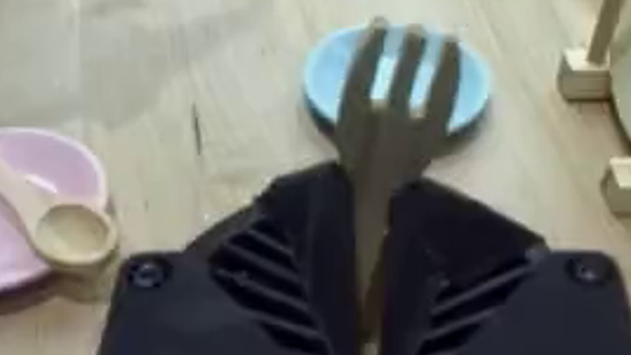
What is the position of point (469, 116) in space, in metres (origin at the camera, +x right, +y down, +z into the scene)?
(0.064, -0.025, 0.351)

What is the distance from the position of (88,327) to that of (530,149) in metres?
0.186

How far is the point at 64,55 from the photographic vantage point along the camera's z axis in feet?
1.318

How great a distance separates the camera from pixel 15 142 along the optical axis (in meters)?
0.336

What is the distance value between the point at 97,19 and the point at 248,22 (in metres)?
0.073

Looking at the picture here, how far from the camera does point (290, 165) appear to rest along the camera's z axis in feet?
1.123

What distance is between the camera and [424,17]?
0.430 metres

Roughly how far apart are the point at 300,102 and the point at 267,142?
0.103ft

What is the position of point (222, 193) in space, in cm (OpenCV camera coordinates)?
(-3.5, 0.6, 32.9)

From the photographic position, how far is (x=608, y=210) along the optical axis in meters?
0.322

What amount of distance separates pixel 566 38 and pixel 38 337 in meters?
0.278

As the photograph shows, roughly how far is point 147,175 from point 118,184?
11 mm

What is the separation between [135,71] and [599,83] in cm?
20.4

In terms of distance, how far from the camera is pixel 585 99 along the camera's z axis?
1.227 ft

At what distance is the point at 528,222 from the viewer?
1.044ft

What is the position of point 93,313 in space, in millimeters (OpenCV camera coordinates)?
(-72, 44, 285)

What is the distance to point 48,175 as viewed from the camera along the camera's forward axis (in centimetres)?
32.9

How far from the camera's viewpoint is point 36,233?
290 millimetres
